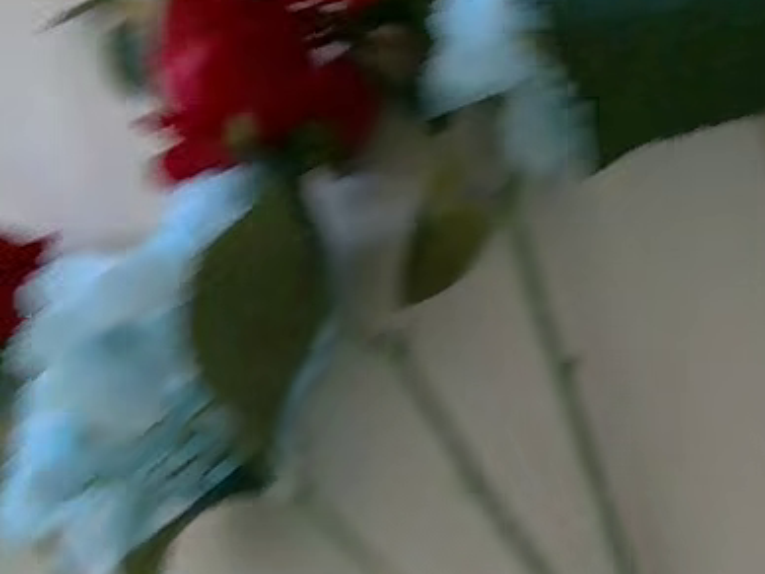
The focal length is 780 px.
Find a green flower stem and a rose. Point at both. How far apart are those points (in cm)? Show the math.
Green flower stem: at (560, 363), depth: about 28.2 cm
Rose: at (215, 58), depth: about 26.5 cm
Offset in the image plane: about 16.0 cm
Depth offset = 28.2 - 26.5 = 1.7 cm
Total distance = sqrt(offset in the image plane^2 + depth offset^2) = sqrt(16.0^2 + 1.7^2) = 16.1 cm
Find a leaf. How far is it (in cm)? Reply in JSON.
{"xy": [257, 302], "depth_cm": 27.9}
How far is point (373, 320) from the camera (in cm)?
32.2
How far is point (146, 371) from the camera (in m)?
0.27
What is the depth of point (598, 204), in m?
0.27
